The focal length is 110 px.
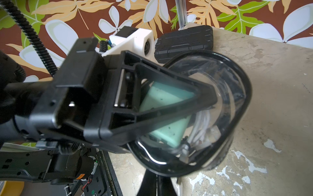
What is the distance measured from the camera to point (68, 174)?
0.959 ft

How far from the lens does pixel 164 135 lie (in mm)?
79

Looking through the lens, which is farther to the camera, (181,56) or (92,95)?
(181,56)

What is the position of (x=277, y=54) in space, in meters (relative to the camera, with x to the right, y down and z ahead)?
(0.409, -0.134, 0.367)

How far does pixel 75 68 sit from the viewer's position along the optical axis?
0.06 meters

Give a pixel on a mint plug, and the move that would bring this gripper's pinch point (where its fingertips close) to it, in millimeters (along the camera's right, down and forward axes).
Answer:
[169,134], offset (9, -26, -16)

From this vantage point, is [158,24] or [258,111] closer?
[258,111]

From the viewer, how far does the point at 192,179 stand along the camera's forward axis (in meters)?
0.28

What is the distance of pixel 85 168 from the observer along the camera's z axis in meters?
0.35

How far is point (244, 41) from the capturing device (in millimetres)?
438

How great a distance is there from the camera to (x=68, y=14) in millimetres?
379

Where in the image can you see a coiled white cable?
[201,123]

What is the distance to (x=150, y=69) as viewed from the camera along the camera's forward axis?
0.09m

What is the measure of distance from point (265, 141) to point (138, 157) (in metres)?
0.35

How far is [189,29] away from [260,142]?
1.494ft

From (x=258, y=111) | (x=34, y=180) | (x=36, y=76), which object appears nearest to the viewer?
(x=34, y=180)

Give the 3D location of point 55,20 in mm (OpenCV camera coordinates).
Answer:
(-339, -240, 368)

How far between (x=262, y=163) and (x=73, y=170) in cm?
48.2

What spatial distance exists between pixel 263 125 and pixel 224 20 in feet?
1.47
